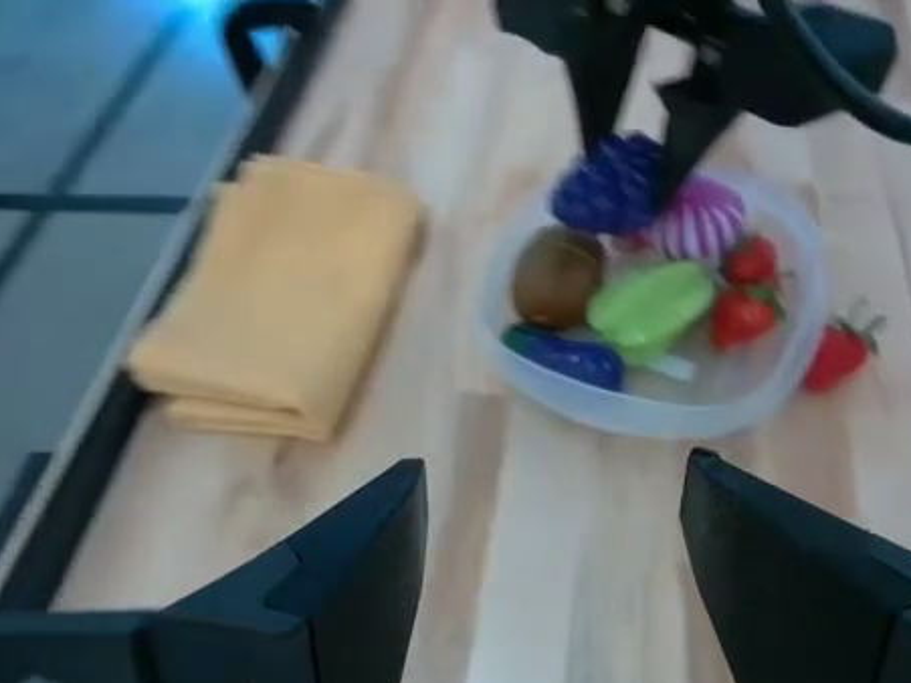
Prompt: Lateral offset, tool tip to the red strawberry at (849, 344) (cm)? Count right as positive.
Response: +17.1

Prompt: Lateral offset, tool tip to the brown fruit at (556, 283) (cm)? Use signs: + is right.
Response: +2.5

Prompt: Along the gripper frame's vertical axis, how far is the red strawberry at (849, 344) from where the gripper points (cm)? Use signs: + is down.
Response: +4.4

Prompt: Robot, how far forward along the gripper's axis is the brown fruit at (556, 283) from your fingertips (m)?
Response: 0.249

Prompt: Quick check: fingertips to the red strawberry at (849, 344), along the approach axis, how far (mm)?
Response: 217

